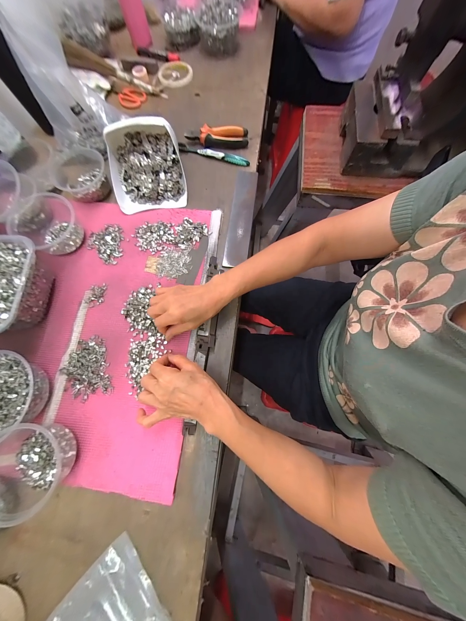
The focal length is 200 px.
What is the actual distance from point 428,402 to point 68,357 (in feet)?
1.665

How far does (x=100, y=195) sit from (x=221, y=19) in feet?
2.073

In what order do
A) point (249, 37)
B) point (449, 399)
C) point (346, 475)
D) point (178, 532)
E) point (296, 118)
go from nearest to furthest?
point (449, 399), point (346, 475), point (178, 532), point (249, 37), point (296, 118)

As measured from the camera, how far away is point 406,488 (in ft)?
0.614

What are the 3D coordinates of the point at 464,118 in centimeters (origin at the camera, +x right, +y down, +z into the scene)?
(46.6, -38.7, 40.8)

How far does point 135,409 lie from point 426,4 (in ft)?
2.711

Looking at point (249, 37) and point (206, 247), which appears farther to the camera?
point (249, 37)

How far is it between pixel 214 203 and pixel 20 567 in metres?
0.695

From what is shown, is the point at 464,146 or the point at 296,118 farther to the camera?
the point at 296,118

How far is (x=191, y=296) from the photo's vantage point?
1.041 ft

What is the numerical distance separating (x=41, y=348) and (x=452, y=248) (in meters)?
0.601

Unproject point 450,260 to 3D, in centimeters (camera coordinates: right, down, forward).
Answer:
(21.8, -5.1, 20.3)

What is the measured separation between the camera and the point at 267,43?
2.136 ft

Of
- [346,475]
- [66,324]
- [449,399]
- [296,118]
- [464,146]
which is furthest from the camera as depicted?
[296,118]

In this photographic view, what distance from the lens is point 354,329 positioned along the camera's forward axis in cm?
31.7

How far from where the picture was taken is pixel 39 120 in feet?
1.647

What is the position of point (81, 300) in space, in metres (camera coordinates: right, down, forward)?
(-0.295, -0.020, 0.394)

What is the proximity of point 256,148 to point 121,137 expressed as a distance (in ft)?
1.017

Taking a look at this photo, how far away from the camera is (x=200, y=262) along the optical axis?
409 millimetres

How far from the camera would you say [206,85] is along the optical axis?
55.2cm

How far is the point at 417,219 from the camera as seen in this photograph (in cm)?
23.7

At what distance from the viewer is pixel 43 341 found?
1.216 ft

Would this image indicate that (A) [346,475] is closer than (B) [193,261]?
Yes
